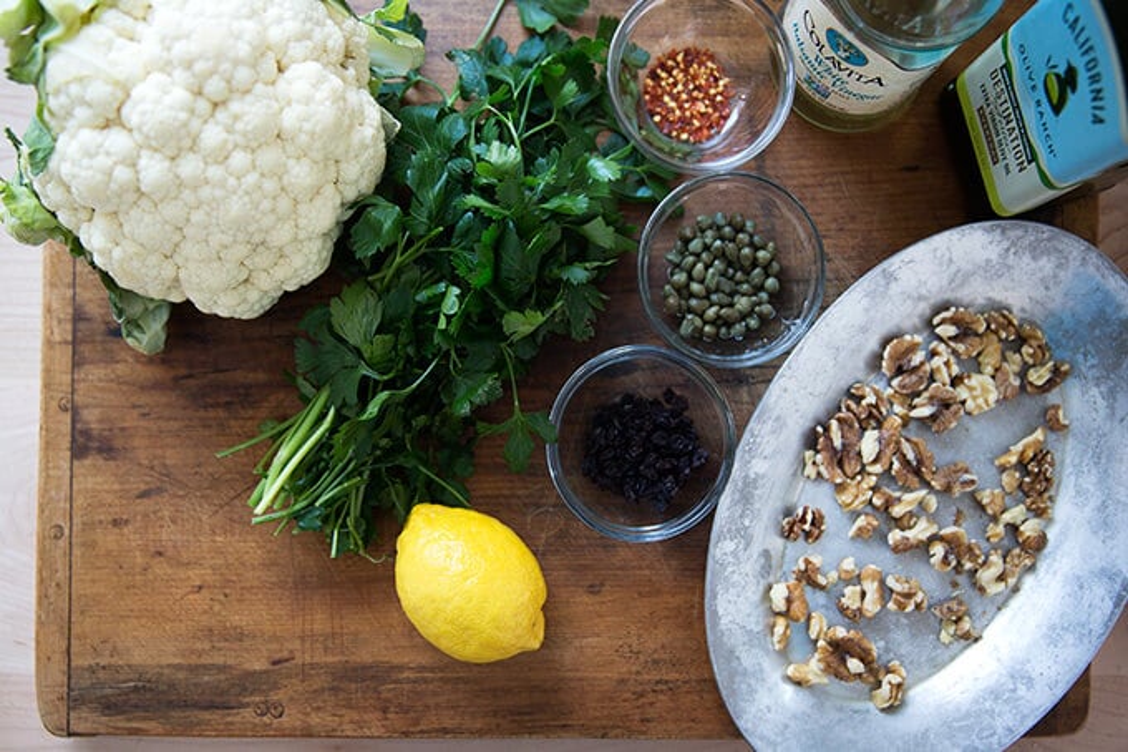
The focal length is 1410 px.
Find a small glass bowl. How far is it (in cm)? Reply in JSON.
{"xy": [646, 385], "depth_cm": 67.6}
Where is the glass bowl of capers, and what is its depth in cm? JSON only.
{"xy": [730, 269], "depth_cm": 66.3}
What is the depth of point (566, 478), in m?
0.669
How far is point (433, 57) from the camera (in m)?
0.670
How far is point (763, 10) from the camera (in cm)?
66.4
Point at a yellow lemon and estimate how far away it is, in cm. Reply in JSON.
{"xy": [468, 583], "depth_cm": 60.7}
